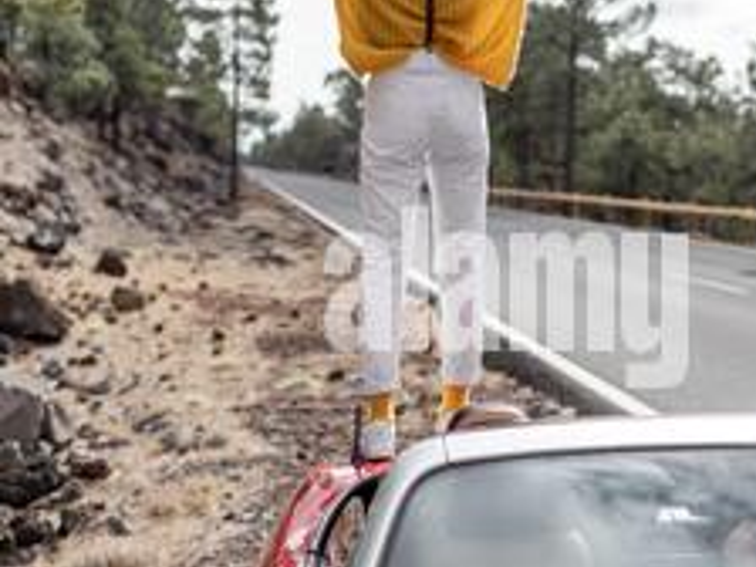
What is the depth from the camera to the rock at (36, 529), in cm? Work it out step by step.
Edge pixels: (12, 529), (65, 529)
True size across the view ≈ 26.5 cm
Apparent size = 65 - 12 = 53 px
Focal length ≈ 1560 px
Depth = focal length * true size / apparent size = 1560 * 26.5 / 53 = 780.0 cm
